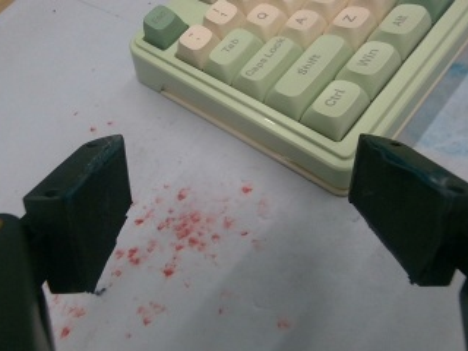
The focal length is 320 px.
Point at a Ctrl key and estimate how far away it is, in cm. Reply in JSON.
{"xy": [337, 108], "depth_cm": 11.9}
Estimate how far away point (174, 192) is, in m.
0.157
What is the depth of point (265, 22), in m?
0.150
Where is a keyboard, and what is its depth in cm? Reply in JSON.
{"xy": [306, 73], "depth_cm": 13.0}
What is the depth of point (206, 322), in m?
0.124
